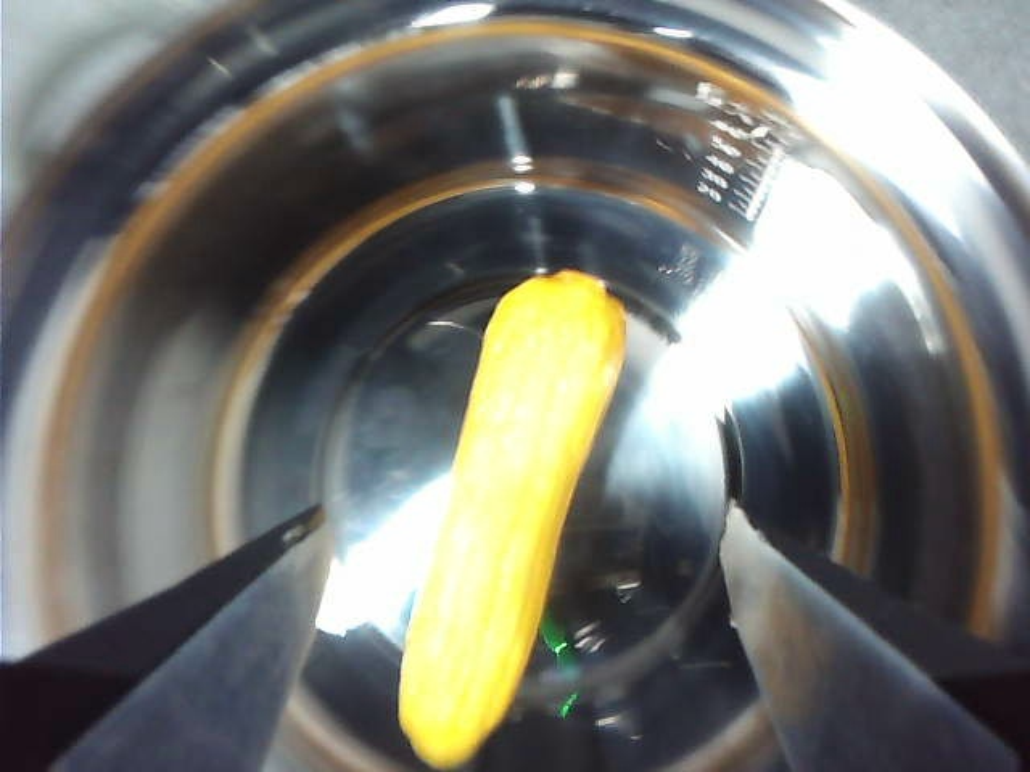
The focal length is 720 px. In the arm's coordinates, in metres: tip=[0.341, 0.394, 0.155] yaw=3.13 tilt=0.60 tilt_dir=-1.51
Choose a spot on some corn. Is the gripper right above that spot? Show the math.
Corn: at (552, 353)
Spot straight below the gripper: (536, 531)
Offset right in the image ≈ 0.004 m
Offset up in the image ≈ 0.047 m
Image right, in the arm's axes = (cos(yaw), sin(yaw)) = (cos(3.13), sin(3.13)) = (-1.000, 0.012)
Image up, in the arm's axes = (-sin(yaw), cos(yaw)) = (-0.012, -1.000)
Move = offset right * image right + offset up * image up = 0.004 * (-1.000, 0.012) + 0.047 * (-0.012, -1.000) = (-0.005, -0.047) m
New position = tip + move = (0.341, 0.394) + (-0.005, -0.047) = (0.336, 0.347) m
Distance to move = sqrt((-0.005)^2 + (-0.047)^2) = 0.047 m
Lined up (within 0.02 m)? 0.047 >= 0.02, so no
